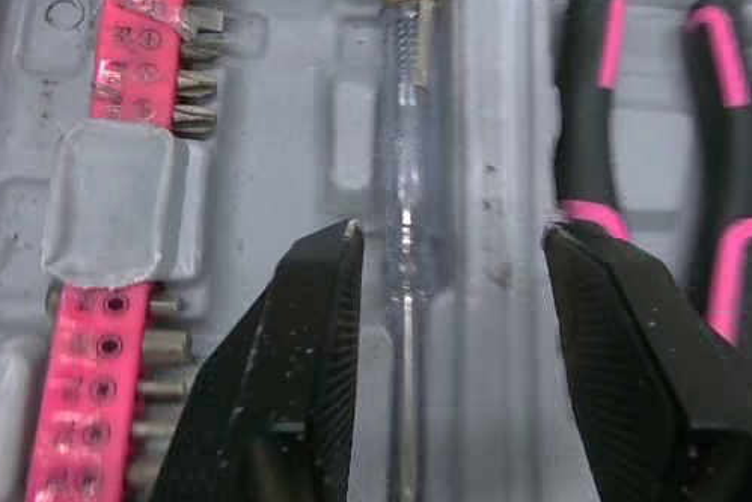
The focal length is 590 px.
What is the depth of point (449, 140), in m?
0.13
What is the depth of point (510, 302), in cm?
12.0
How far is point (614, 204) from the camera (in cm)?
13.0
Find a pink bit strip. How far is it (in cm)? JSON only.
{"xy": [713, 17], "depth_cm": 14.4}
